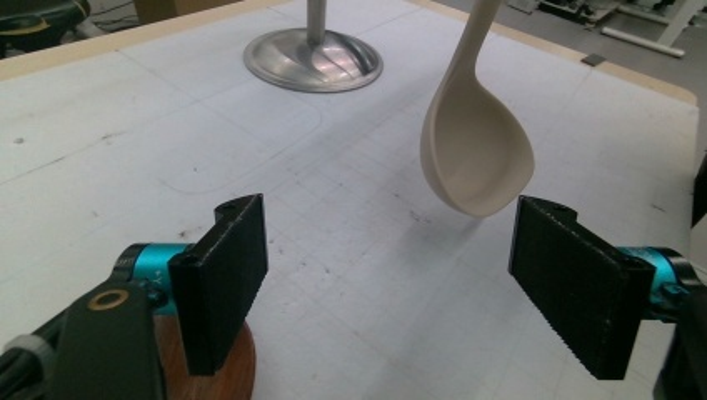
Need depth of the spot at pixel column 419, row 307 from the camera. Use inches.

7.9

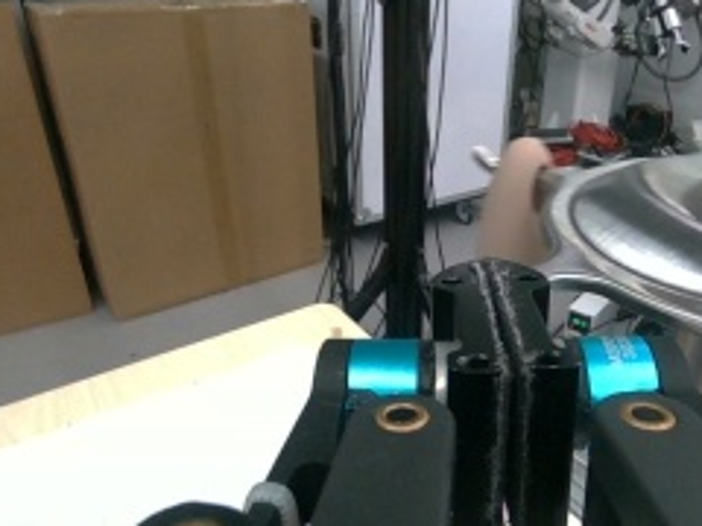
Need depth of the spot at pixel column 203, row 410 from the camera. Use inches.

26.4

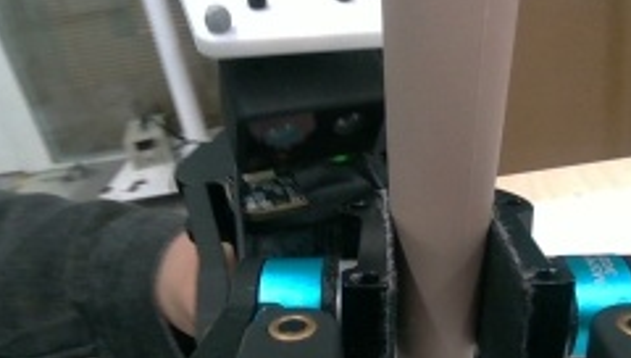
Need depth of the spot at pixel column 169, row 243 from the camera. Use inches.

11.1

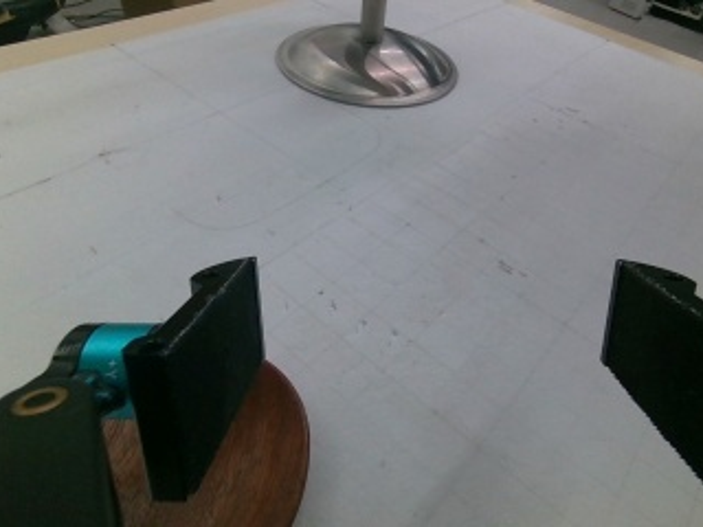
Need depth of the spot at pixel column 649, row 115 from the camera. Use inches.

14.7

